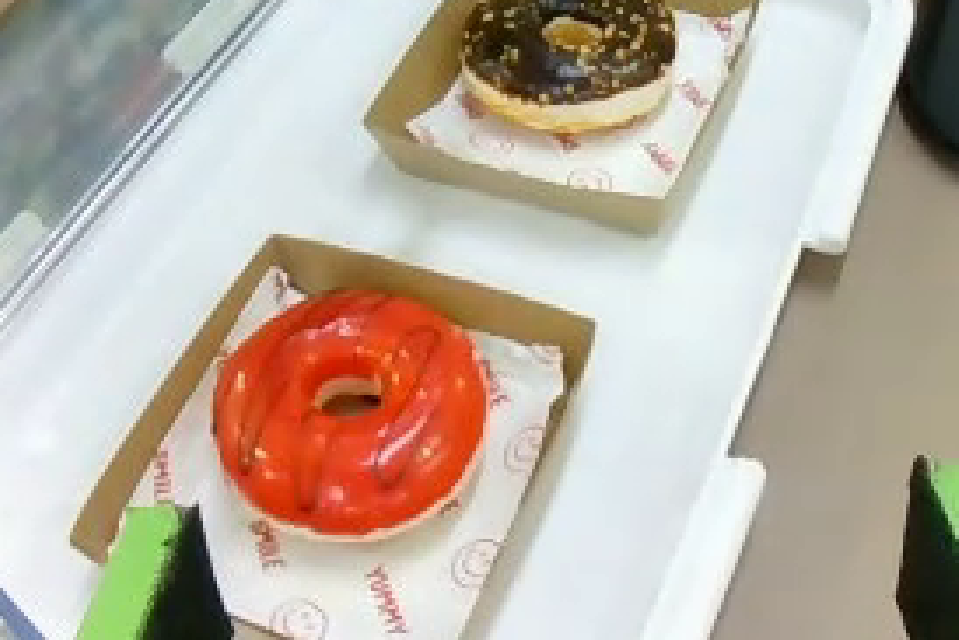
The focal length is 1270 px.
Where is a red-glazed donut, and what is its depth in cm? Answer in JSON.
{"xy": [348, 403], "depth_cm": 42.9}
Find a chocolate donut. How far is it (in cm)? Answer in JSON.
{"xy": [568, 47], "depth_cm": 55.3}
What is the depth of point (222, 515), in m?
0.418
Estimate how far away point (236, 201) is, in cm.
53.1
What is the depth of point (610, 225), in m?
0.503
